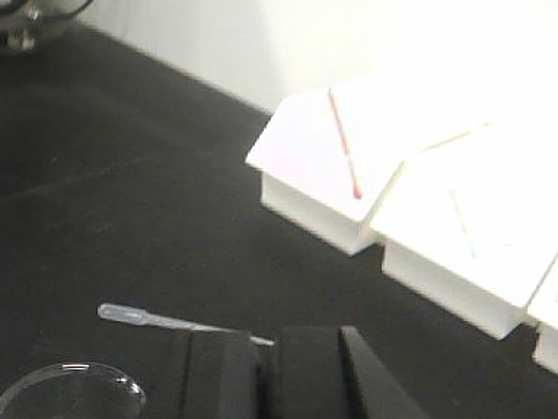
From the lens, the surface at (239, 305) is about 0.632 metres away.
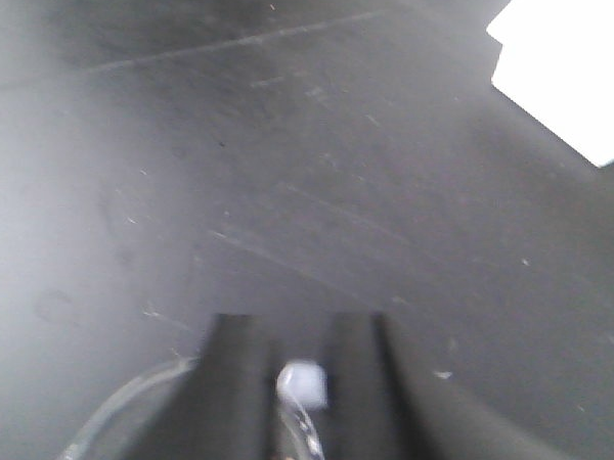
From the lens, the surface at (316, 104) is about 0.450 metres away.
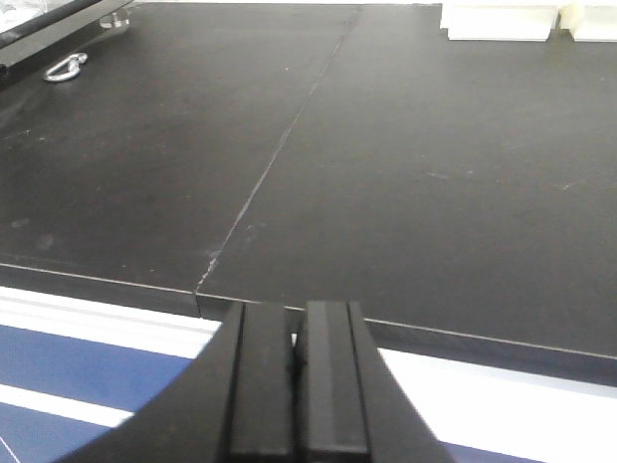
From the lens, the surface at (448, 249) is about 0.342 metres away.
